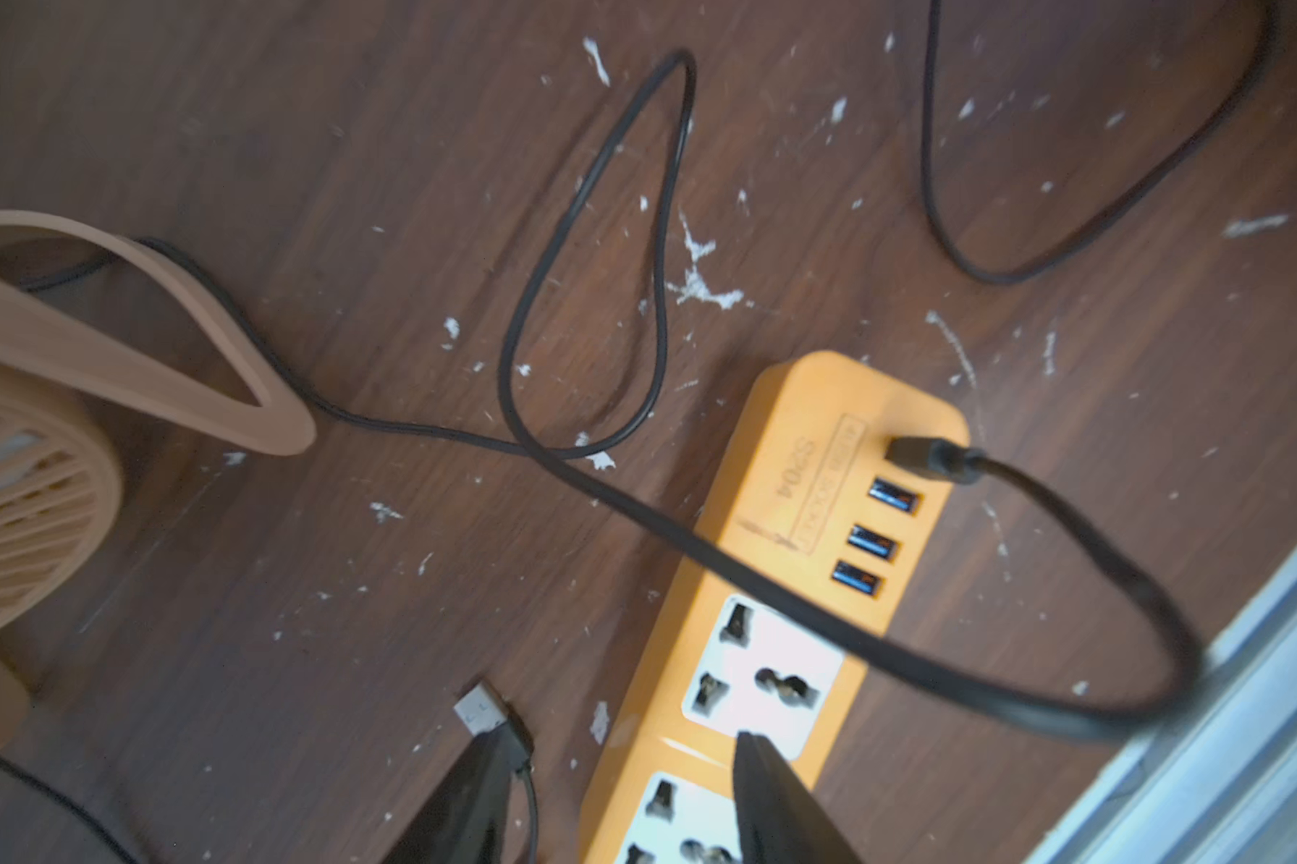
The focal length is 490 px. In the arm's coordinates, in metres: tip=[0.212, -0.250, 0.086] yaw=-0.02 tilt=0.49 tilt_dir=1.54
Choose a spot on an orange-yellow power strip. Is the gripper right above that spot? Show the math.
Orange-yellow power strip: pixel (816, 512)
Going straight down, the gripper lands at: (615, 617)
Gap right in the image ≈ 0.054 m
Gap up in the image ≈ 0.035 m
Image right, in the arm's axes = (cos(yaw), sin(yaw)) = (cos(-0.02), sin(-0.02)) = (1.000, -0.020)
Image up, in the arm's axes = (-sin(yaw), cos(yaw)) = (0.020, 1.000)
Move = gap right × image right + gap up × image up = 0.054 × (1.000, -0.020) + 0.035 × (0.020, 1.000) = (0.055, 0.034) m
Goal = tip + move = (0.212, -0.250) + (0.055, 0.034) = (0.267, -0.216) m
Length of the move = √(0.055² + 0.034²) = 0.065 m
Lined up (within 0.02 m)? 0.065 ≥ 0.02, so no
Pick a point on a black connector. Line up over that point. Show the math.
Black connector: pixel (932, 458)
Going straight down, the gripper lands at: (615, 617)
Gap right in the image ≈ 0.074 m
Gap up in the image ≈ 0.048 m
Image right, in the arm's axes = (cos(yaw), sin(yaw)) = (cos(-0.02), sin(-0.02)) = (1.000, -0.020)
Image up, in the arm's axes = (-sin(yaw), cos(yaw)) = (0.020, 1.000)
Move = gap right × image right + gap up × image up = 0.074 × (1.000, -0.020) + 0.048 × (0.020, 1.000) = (0.075, 0.047) m
Goal = tip + move = (0.212, -0.250) + (0.075, 0.047) = (0.287, -0.203) m
Length of the move = √(0.075² + 0.047²) = 0.089 m
Already lined up (within 0.02 m)? 0.089 ≥ 0.02, so no
